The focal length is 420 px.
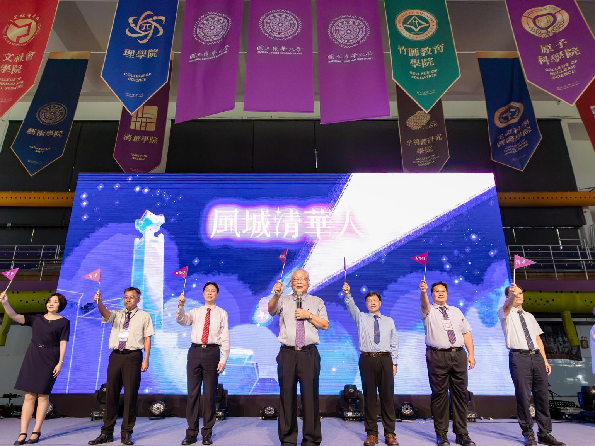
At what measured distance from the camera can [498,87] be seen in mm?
8047

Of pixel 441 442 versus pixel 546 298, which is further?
pixel 546 298

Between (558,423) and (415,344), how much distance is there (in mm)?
2131

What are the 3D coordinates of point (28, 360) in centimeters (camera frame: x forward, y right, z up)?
(422, -269, -137)

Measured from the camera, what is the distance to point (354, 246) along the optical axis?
6913 mm

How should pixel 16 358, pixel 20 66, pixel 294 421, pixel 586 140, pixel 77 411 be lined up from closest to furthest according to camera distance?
pixel 294 421 < pixel 20 66 < pixel 77 411 < pixel 16 358 < pixel 586 140

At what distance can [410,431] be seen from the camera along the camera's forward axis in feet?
16.3

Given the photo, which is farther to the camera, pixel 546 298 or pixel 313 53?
pixel 313 53

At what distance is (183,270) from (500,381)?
4829 millimetres

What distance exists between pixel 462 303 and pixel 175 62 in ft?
28.1

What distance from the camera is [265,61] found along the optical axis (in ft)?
15.2

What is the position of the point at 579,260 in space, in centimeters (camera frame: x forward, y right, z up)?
(918, 603, -80)

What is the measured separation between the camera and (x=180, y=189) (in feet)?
23.8

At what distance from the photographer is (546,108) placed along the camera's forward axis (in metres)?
12.2

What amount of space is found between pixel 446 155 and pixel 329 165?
3933 mm

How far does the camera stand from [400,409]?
5993 mm

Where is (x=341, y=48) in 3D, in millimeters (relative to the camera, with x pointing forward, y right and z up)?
(4757, 499, 1975)

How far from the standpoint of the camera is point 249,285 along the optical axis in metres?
6.71

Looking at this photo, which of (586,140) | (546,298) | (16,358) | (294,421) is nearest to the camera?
(294,421)

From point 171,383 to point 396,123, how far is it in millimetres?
8599

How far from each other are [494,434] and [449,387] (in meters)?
1.13

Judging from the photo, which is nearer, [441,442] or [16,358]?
[441,442]

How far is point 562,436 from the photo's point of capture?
4733mm
